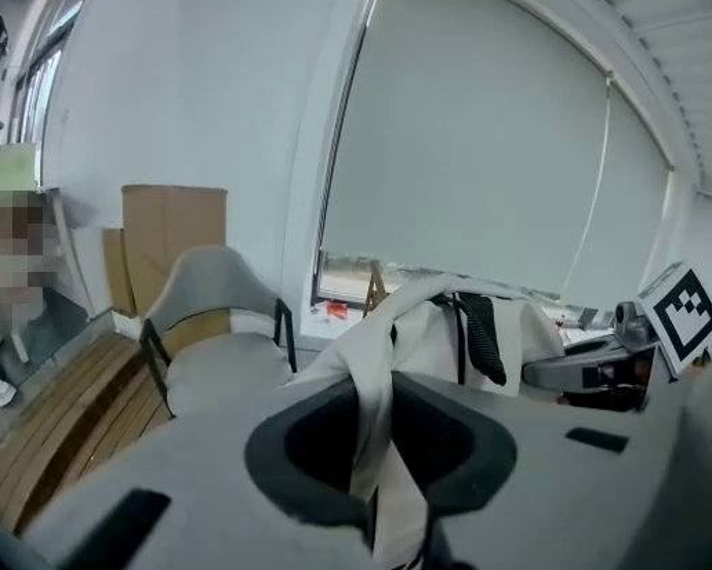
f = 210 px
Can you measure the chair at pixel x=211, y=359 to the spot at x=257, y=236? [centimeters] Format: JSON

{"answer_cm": 50.5}

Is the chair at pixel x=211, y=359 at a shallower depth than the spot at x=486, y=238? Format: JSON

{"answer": true}

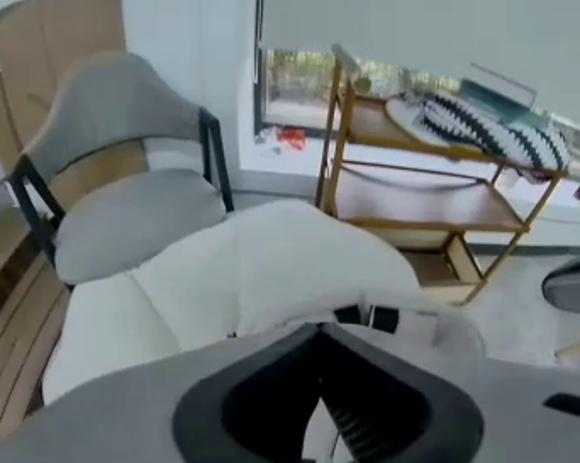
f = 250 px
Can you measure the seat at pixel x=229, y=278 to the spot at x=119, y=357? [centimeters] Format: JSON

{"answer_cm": 28.2}

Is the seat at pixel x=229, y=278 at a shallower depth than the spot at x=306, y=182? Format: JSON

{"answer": true}

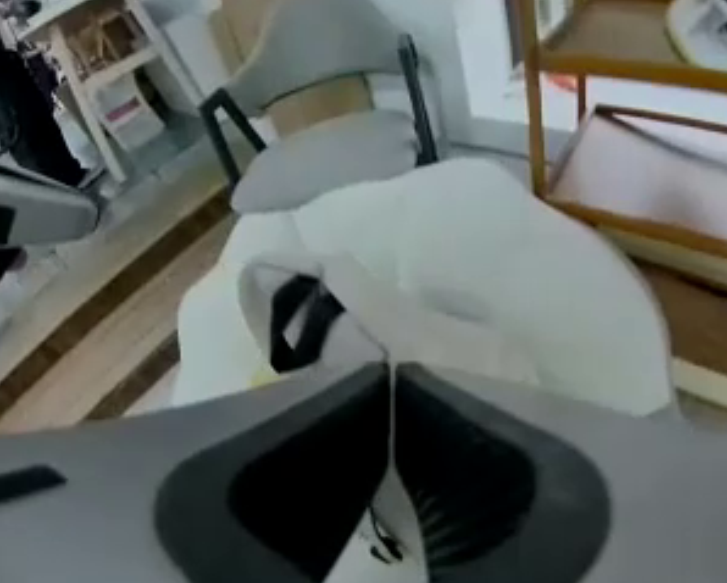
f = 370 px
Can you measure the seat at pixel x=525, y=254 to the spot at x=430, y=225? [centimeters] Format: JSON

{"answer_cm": 16.3}

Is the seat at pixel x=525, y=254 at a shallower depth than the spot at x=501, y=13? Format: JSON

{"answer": true}

